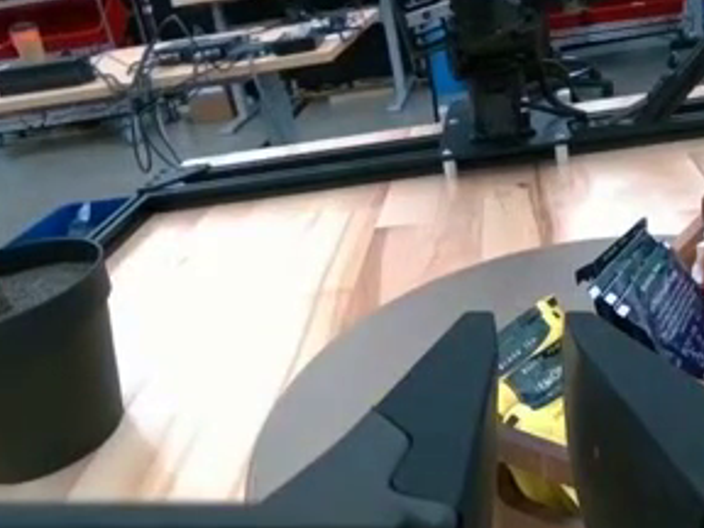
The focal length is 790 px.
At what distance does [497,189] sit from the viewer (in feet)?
2.282

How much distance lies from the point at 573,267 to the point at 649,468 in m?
0.479

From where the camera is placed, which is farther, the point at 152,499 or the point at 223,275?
the point at 223,275

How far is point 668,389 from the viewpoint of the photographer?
0.251ft

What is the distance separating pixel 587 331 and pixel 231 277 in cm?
56.7

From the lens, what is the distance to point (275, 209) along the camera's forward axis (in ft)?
2.546

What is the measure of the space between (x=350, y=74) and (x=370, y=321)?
374.1cm

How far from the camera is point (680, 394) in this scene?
0.075 meters

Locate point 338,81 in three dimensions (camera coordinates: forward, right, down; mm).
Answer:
(4176, -61, -964)

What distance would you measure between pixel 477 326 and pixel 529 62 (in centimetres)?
66.2

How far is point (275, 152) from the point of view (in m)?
0.897

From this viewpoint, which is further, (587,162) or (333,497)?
(587,162)

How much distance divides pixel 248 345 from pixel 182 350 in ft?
0.159

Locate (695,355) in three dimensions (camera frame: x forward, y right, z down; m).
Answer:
(0.341, 0.154, 0.042)

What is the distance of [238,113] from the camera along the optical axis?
4.118 metres

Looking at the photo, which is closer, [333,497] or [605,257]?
[333,497]

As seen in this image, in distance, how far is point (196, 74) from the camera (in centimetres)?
206.3

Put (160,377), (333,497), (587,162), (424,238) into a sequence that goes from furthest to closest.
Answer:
1. (587,162)
2. (424,238)
3. (160,377)
4. (333,497)

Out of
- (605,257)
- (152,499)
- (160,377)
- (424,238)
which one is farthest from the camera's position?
(424,238)

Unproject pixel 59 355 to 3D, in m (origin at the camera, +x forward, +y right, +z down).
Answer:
(0.429, -0.146, 0.046)

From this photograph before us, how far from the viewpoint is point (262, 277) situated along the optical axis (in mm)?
634

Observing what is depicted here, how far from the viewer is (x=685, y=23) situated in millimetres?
3607

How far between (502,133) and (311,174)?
0.196 m
